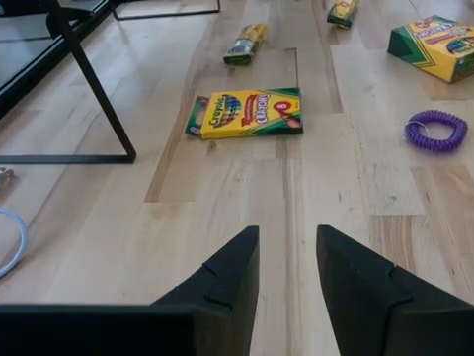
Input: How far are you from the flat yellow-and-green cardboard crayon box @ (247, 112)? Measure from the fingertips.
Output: Roughly 23.1 cm.
